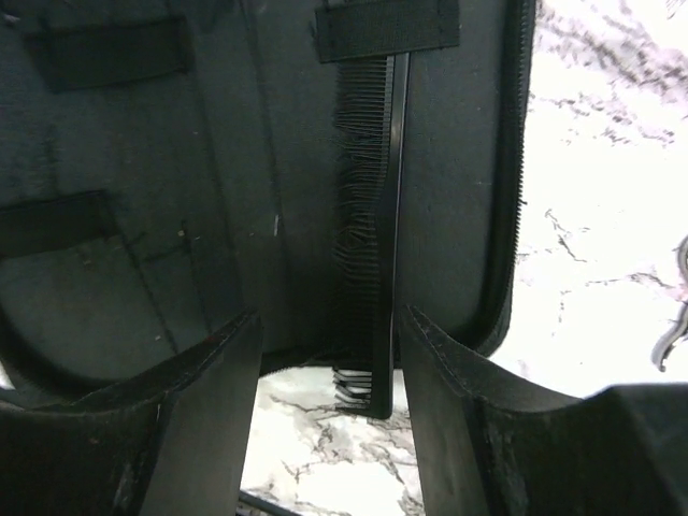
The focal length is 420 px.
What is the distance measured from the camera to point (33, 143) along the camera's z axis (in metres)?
0.141

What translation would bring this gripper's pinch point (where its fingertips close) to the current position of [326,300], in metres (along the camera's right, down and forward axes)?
(-0.002, -0.004, 0.018)

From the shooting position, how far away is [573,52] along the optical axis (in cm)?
14.6

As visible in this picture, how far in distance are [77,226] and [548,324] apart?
193 millimetres

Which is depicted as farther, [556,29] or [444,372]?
[556,29]

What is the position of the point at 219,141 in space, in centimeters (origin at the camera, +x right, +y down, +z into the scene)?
(-4.4, -4.1, 14.7)

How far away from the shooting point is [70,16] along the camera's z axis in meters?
0.131

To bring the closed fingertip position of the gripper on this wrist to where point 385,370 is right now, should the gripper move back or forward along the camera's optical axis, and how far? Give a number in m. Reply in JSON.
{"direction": "forward", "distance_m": 0.019}

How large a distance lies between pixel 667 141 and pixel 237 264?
0.170 m

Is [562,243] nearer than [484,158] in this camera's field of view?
No

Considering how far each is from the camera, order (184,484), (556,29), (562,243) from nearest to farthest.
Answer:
(184,484) < (556,29) < (562,243)

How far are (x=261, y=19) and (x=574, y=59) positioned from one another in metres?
0.109

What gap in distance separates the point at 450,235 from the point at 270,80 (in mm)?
84

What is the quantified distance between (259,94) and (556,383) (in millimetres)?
179

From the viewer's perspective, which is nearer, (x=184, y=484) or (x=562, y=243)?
(x=184, y=484)

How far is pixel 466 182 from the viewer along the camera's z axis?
153mm

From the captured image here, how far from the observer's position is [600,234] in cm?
17.0

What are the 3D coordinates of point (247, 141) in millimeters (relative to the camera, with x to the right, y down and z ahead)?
(-35, -42, 147)

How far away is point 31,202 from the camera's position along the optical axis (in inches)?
5.79

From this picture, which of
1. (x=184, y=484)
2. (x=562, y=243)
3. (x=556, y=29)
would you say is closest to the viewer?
(x=184, y=484)

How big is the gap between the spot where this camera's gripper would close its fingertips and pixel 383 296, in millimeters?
23

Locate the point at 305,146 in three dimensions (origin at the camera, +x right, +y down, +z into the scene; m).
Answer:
(-0.014, -0.040, 0.148)

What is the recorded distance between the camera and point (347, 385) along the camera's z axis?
17.7 cm

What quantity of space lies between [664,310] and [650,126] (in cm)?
8.1

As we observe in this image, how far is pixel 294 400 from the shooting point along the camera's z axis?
0.197 meters

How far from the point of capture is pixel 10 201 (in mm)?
146

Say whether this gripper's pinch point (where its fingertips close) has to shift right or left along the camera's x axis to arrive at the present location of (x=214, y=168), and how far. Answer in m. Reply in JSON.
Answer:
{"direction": "left", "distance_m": 0.041}
